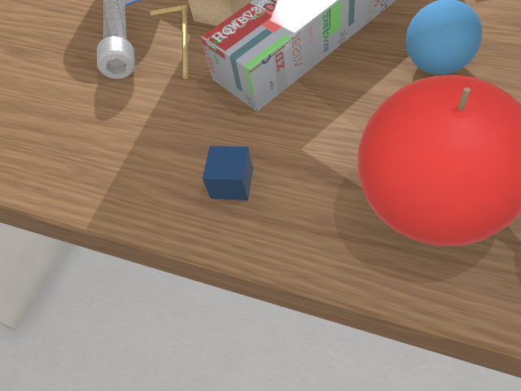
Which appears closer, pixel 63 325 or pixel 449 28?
pixel 449 28

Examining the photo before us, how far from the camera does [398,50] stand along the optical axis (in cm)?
32.1

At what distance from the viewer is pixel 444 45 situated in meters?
0.27

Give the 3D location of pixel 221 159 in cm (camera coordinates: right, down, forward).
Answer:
(-2.1, -2.0, 26.4)

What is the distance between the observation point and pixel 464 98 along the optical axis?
0.628ft

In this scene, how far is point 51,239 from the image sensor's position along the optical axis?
0.96 m

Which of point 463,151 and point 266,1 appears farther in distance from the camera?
point 266,1

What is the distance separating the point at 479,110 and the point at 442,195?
0.04 m

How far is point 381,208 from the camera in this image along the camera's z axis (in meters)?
0.22

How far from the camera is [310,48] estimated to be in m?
0.31

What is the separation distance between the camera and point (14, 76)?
0.36 metres

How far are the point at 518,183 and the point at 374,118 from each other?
6.6 cm

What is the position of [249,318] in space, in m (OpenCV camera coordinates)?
(-0.020, 0.222, 0.878)

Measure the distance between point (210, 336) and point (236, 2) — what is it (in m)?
0.66

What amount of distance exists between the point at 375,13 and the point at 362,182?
165 mm

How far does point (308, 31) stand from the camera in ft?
0.97

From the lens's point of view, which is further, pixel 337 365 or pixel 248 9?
pixel 337 365
